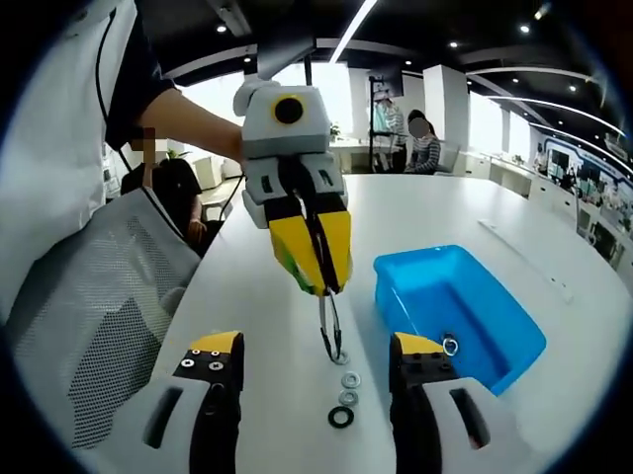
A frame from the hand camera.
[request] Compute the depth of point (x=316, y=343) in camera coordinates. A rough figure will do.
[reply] about 0.2 m
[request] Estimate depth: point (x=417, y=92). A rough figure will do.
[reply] about 3.2 m
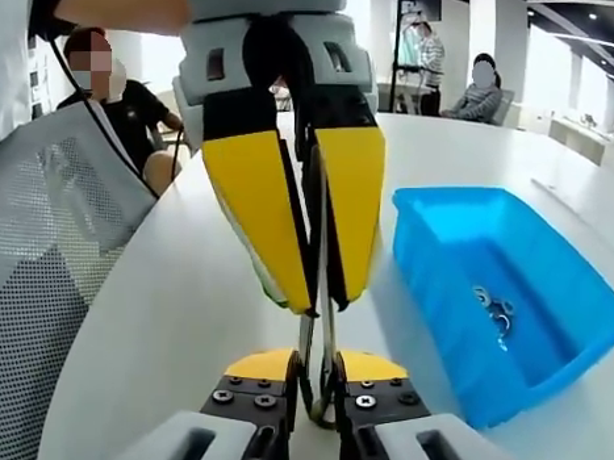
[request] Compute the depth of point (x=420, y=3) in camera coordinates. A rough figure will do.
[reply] about 1.3 m
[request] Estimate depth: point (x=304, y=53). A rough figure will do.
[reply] about 0.1 m
